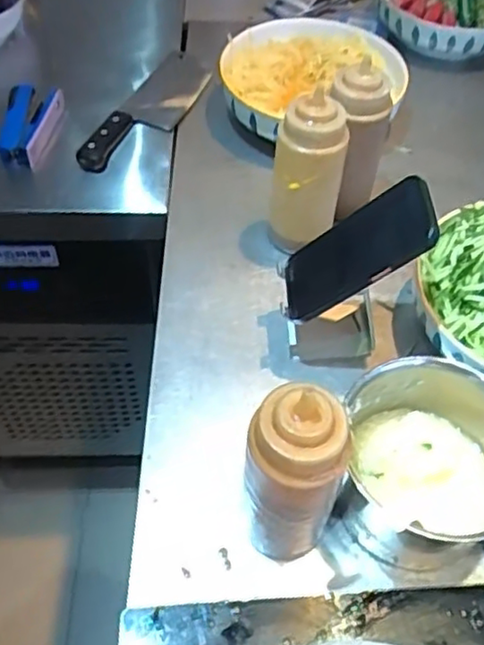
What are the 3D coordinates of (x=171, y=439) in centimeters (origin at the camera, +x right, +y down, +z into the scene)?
(-6.2, 10.2, 59.0)

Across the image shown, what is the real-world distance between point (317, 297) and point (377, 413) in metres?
0.110

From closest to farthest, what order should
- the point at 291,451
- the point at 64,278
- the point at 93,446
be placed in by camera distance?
the point at 291,451, the point at 64,278, the point at 93,446

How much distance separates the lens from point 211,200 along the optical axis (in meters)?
0.775

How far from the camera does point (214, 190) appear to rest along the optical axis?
0.784 metres

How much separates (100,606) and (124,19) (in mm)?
957

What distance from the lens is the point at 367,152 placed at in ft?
2.214

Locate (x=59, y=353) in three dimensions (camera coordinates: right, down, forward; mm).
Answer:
(-266, 45, 980)

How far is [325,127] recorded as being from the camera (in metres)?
0.600

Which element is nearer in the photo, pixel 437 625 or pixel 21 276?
pixel 437 625

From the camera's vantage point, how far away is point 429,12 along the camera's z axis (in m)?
0.991

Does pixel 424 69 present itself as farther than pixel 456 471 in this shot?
Yes

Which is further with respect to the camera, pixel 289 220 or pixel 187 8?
pixel 187 8

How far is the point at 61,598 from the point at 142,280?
0.720 metres

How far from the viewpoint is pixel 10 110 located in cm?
80.6

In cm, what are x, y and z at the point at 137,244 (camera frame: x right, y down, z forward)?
(-12.2, -9.1, 77.6)

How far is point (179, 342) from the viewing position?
0.642 meters

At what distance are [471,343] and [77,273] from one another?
18.77 inches

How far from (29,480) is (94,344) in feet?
1.855

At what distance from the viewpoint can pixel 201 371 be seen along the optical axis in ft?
2.041

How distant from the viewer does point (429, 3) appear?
1002 millimetres

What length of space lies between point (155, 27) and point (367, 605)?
87.1 centimetres

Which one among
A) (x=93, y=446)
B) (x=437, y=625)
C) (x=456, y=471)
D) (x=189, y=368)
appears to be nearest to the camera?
(x=437, y=625)
